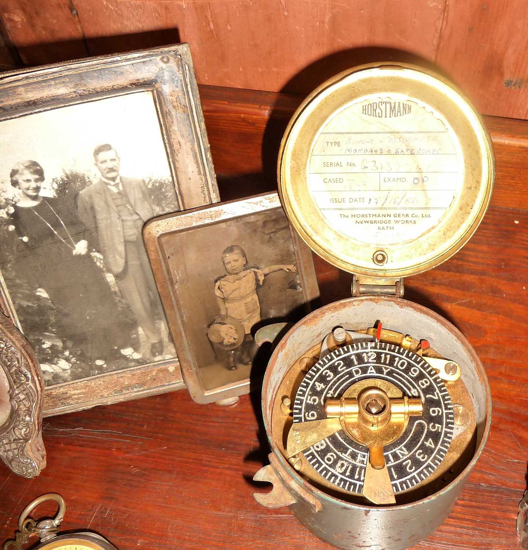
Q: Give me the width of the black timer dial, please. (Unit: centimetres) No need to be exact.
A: 7
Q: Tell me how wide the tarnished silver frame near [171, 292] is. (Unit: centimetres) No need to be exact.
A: 8
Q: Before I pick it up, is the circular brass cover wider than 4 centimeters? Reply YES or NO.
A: YES
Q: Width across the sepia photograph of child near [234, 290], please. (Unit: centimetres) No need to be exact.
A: 7
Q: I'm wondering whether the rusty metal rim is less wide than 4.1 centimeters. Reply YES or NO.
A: NO
